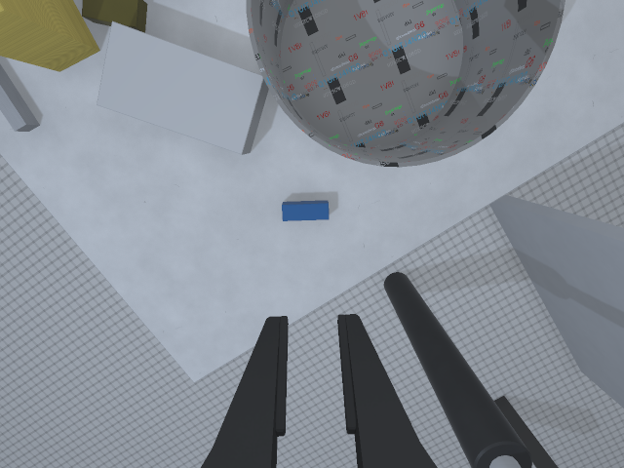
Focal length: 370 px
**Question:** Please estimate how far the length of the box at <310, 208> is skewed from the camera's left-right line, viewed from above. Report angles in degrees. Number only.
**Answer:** 2

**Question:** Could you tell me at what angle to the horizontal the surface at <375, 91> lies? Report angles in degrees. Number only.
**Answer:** 0

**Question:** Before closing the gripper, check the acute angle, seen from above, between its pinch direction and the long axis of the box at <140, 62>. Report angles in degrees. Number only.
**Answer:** 20

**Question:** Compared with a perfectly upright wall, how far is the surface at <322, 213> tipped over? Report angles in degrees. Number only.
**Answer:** 90

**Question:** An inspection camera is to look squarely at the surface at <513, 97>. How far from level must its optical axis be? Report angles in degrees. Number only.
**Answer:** 1

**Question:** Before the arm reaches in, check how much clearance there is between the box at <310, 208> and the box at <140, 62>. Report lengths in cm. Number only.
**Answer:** 7

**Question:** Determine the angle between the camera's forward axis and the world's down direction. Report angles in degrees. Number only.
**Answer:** 14

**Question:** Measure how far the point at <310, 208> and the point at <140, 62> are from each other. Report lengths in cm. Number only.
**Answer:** 24

